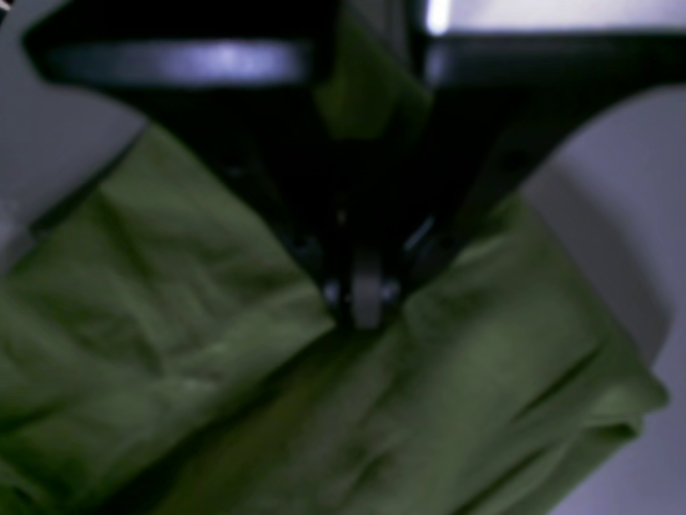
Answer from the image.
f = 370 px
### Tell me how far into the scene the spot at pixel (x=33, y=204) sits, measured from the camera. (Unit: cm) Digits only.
13.3

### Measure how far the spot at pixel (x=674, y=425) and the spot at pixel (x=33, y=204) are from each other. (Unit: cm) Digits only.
20.4

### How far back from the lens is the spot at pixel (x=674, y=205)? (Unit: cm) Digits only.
9.3

